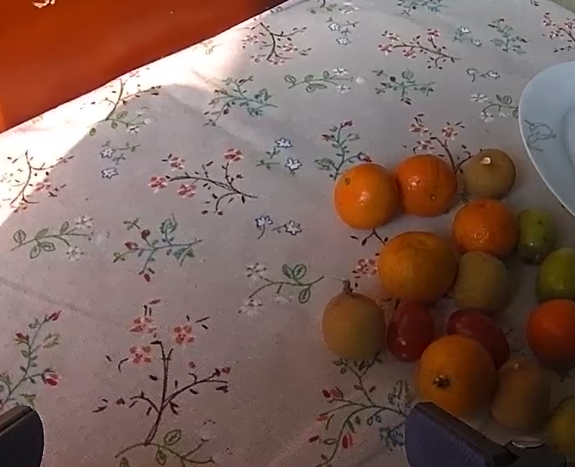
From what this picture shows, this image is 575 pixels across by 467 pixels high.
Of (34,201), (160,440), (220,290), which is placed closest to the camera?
(160,440)

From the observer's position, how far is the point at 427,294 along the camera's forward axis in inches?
9.34

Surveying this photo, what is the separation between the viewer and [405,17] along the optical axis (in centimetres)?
42.7

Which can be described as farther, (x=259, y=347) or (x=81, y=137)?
(x=81, y=137)

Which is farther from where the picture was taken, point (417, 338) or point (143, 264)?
point (143, 264)

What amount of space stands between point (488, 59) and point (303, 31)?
0.140 m

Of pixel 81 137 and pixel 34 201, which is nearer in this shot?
pixel 34 201

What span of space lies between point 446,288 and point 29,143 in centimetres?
26.6

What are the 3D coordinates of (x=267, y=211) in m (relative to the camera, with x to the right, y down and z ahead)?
(-0.010, -0.011, 0.291)

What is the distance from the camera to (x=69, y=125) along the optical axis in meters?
0.346

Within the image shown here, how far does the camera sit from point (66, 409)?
211 millimetres

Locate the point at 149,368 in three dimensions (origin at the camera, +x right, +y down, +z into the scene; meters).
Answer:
(-0.058, 0.057, 0.228)

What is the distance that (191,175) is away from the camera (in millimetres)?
310

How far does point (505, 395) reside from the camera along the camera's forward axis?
20.0cm

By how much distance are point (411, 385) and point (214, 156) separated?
0.563 ft

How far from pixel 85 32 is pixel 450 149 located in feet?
0.821

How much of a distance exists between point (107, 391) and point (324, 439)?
0.091m

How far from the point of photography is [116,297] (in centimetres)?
25.3

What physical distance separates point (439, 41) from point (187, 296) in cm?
28.2

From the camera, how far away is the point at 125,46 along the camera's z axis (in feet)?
1.242

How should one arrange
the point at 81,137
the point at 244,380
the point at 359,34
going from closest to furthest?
the point at 244,380, the point at 81,137, the point at 359,34

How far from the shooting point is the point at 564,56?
0.395m

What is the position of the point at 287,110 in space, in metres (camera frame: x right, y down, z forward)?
(0.001, -0.077, 0.351)
